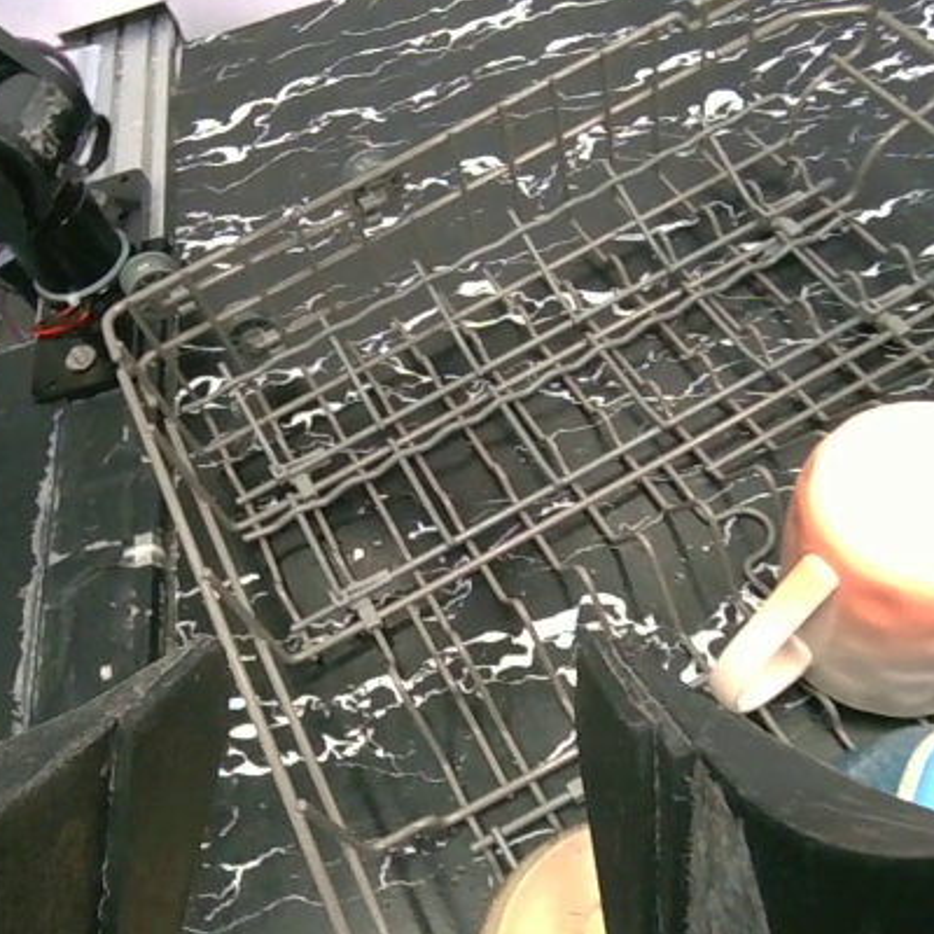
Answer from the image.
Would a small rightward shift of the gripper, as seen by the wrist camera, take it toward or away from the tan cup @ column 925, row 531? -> toward
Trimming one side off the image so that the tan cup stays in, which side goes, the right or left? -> left
